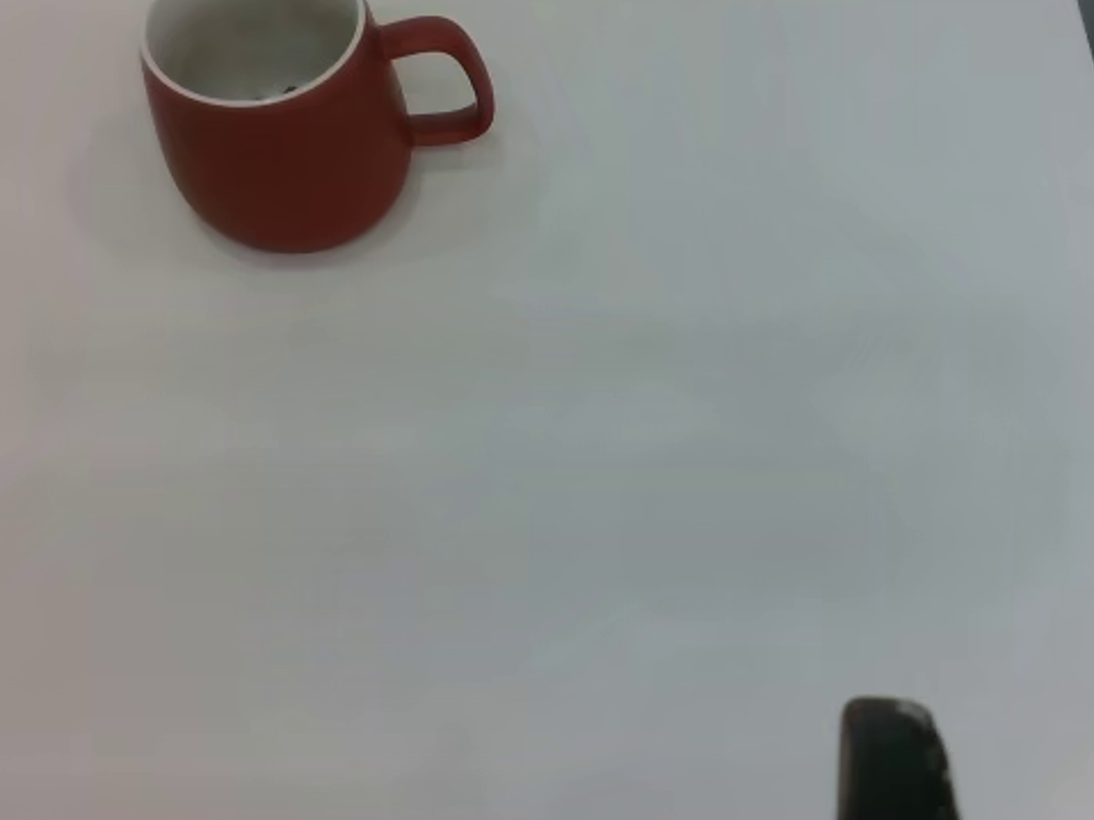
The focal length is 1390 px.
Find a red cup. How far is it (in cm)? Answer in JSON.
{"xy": [272, 117], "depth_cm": 49.3}
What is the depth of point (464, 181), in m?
0.582
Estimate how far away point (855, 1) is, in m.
0.637
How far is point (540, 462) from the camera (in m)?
0.521
